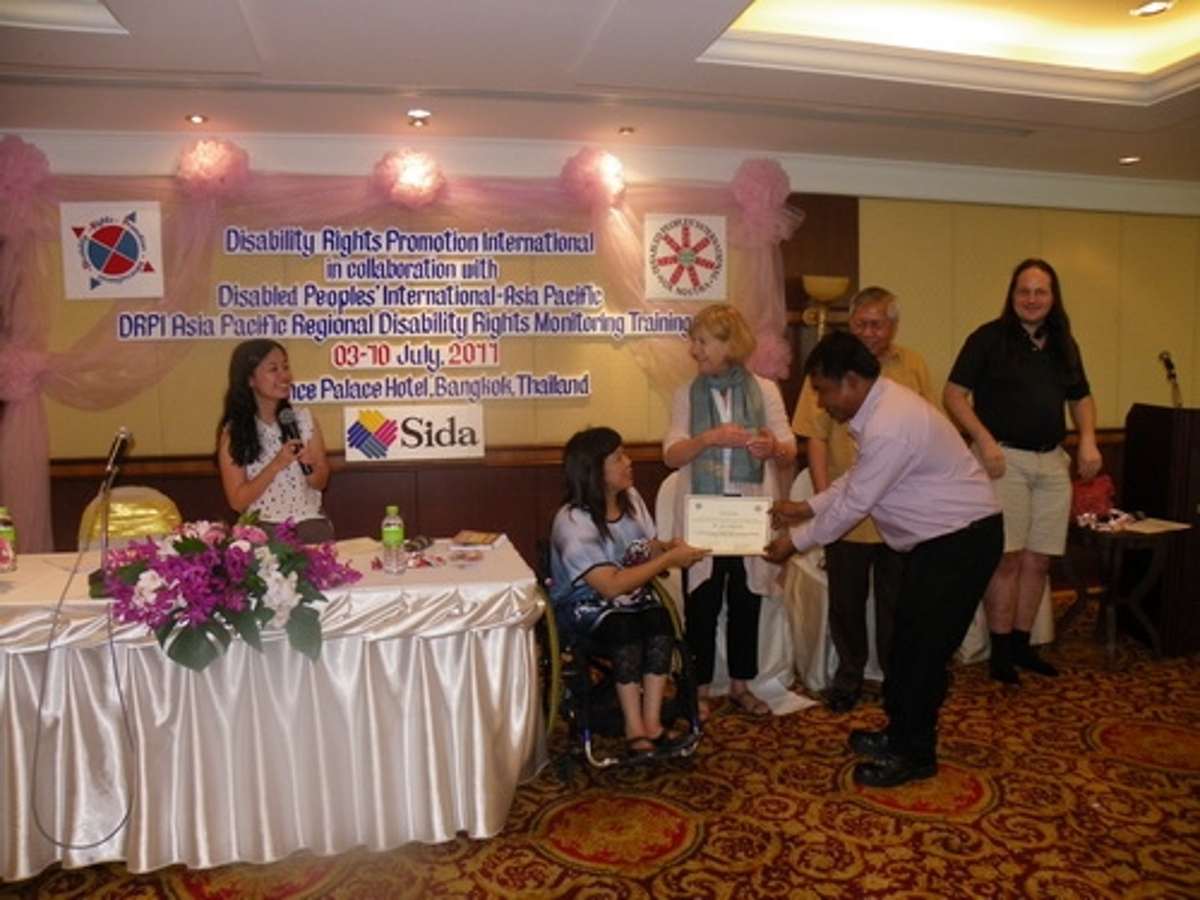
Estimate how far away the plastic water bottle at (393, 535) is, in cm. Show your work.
Opposite edges: (392, 504), (394, 574)
Physical size ≈ 21.6 cm
Size in the image = sqrt((394 - 392)^2 + (574 - 504)^2) = 70 px
Focal length ≈ 910 px
Depth = focal length * physical size / size in the image = 910 * 21.6 / 70 = 280.8 cm
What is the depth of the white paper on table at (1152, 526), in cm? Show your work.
Opposite edges: (1124, 526), (1190, 525)
Physical size ≈ 32.2 cm
Size in the image = sqrt((1190 - 1124)^2 + (526 - 525)^2) = 66 px
Depth = focal length * physical size / size in the image = 910 * 32.2 / 66 = 444.0 cm
